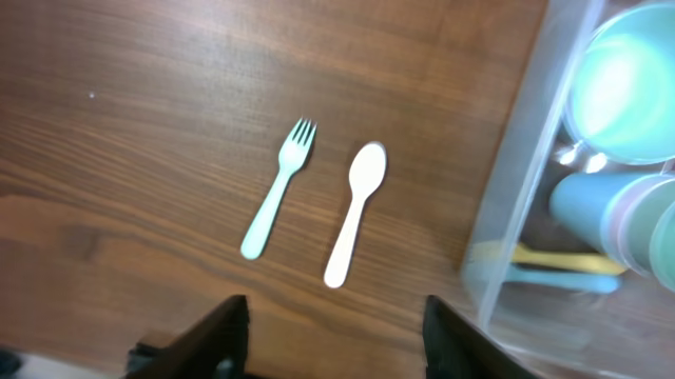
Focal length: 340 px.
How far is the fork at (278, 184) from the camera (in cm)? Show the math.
Physical span ~ 15.8 cm
Edges: (244, 256), (309, 120)
Span in pixels = sqrt((309 - 244)**2 + (256 - 120)**2) = 151 px
Depth = focal length * physical span / span in pixels = 340 * 15.8 / 151 = 35.6 cm
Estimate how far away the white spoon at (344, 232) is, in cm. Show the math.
Physical span ~ 15.7 cm
Edges: (326, 282), (378, 142)
Span in pixels = sqrt((378 - 326)**2 + (282 - 142)**2) = 149 px
Depth = focal length * physical span / span in pixels = 340 * 15.7 / 149 = 35.8 cm
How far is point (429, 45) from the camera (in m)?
0.320
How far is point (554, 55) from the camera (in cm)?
26.4
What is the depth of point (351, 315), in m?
0.378
